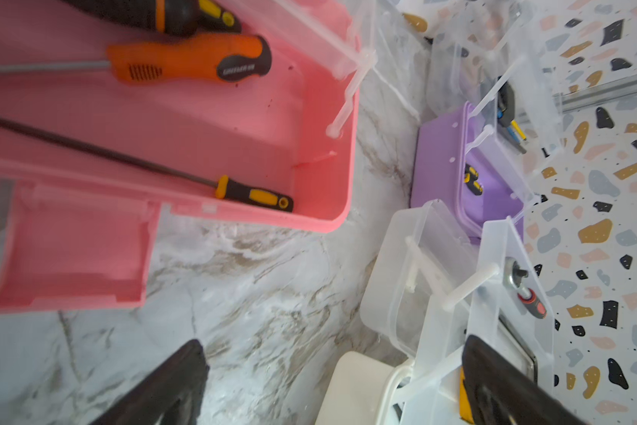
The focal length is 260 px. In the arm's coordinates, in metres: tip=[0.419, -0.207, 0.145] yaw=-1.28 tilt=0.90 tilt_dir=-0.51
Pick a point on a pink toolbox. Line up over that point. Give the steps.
Pink toolbox: pixel (247, 131)
Spot straight below the gripper: (217, 293)
Error right in the image ≈ 0.017 m
Error up in the image ≈ 0.118 m
Image right, in the arm's axes = (cos(yaw), sin(yaw)) = (cos(-1.28), sin(-1.28)) = (0.287, -0.958)
Image up, in the arm's axes = (-sin(yaw), cos(yaw)) = (0.958, 0.287)
Move = error right * image right + error up * image up = 0.017 * (0.287, -0.958) + 0.118 * (0.958, 0.287) = (0.118, 0.018) m
Target = tip + move = (0.419, -0.207) + (0.118, 0.018) = (0.537, -0.189) m
Length of the move = sqrt(0.118^2 + 0.018^2) = 0.119 m
Already lined up (within 0.02 m)? 0.119 >= 0.02, so no
